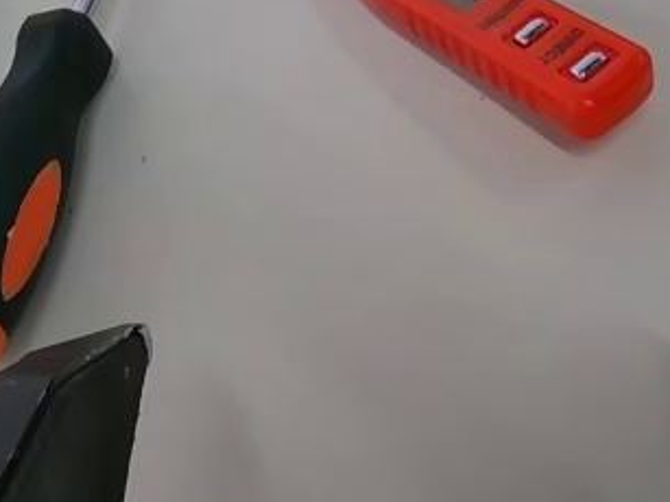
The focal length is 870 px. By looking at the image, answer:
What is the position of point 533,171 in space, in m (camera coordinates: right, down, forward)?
(0.033, -0.013, 0.143)

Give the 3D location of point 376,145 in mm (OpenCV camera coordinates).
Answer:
(8, -19, 157)

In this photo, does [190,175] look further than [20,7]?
No

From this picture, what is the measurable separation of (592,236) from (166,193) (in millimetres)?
80

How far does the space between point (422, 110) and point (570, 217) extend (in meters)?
0.037

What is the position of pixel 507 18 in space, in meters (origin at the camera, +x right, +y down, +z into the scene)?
(0.029, -0.039, 0.147)

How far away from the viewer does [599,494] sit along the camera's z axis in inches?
4.23

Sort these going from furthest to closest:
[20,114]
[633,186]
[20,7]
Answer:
[20,7] → [20,114] → [633,186]

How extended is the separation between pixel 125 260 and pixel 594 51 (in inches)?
3.52

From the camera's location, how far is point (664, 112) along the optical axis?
0.142 m

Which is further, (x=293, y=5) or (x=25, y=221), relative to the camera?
(x=293, y=5)

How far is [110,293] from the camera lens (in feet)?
0.520

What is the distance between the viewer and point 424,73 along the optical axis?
0.163 meters

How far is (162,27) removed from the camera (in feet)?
0.647

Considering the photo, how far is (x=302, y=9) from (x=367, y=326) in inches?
3.19

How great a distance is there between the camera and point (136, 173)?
0.570 feet

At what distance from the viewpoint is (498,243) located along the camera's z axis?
137 millimetres

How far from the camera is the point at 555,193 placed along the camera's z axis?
0.457 ft

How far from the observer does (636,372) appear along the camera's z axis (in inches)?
4.56

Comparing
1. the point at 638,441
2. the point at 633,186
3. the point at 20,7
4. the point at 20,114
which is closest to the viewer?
the point at 638,441

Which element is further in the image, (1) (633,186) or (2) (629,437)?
(1) (633,186)
